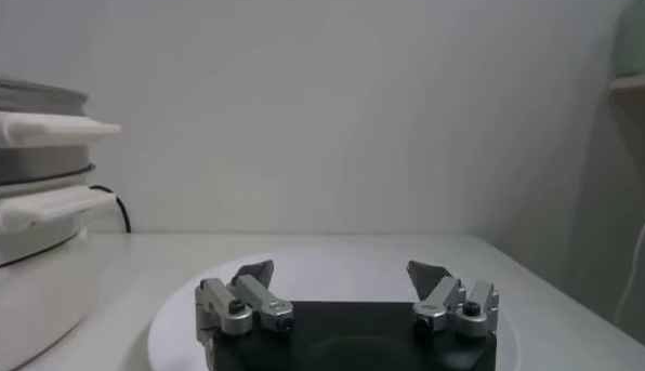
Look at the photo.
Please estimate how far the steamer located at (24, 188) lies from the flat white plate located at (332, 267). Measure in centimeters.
31.6 centimeters
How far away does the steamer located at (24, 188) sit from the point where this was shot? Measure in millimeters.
266 millimeters
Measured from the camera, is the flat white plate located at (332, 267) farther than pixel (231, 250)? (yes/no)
no
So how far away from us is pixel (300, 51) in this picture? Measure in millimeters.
592 millimeters
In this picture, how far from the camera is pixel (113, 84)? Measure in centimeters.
59.9 centimeters
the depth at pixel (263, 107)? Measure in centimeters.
60.6 centimeters
